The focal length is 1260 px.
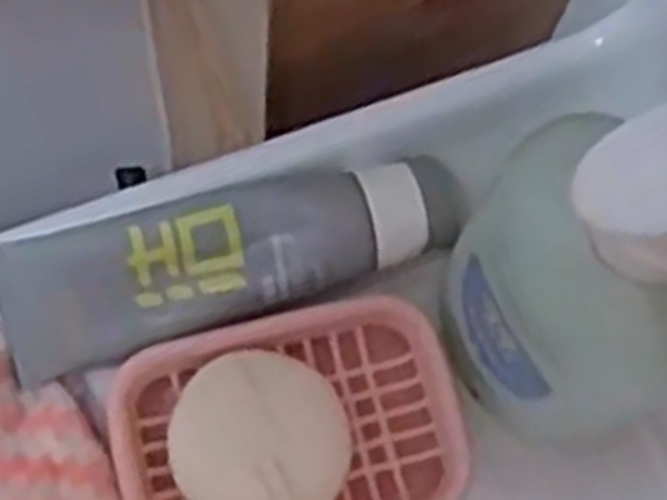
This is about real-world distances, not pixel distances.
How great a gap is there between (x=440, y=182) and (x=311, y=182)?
0.167ft

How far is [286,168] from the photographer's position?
467 millimetres

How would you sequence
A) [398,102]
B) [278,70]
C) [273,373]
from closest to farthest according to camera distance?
[273,373] → [398,102] → [278,70]

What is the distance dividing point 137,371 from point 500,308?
0.133 m

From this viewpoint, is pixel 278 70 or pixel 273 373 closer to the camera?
pixel 273 373

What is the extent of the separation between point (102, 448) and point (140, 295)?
0.188ft

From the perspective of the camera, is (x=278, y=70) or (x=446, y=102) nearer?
(x=446, y=102)

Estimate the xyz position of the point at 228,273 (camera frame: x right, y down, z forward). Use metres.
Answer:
(-0.038, 0.009, 0.457)

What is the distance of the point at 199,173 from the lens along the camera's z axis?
1.520 feet

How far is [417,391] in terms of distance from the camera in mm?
465

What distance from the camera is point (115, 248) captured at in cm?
44.0

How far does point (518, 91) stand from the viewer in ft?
1.578

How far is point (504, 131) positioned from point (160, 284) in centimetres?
14.2

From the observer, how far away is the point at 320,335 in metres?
0.461

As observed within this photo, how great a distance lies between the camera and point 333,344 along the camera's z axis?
472mm

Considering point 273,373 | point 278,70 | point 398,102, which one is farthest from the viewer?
point 278,70

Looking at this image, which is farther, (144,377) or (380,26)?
(380,26)

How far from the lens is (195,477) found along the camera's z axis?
432 millimetres

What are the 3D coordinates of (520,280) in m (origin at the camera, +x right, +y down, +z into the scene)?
(0.060, 0.010, 0.407)

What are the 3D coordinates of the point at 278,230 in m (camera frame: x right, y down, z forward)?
(-0.020, -0.007, 0.460)

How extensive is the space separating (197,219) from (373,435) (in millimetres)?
101

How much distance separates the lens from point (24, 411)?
0.453 m

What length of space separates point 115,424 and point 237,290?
0.215ft
